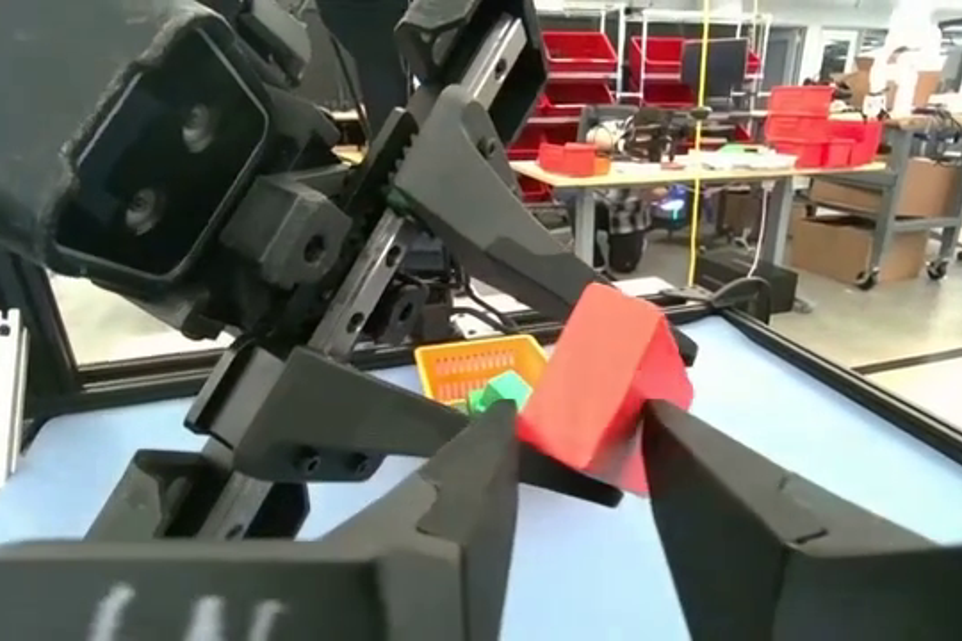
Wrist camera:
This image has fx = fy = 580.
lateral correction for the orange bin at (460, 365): left
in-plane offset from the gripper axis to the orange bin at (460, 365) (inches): left: 3 and down: 6
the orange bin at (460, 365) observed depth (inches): 20
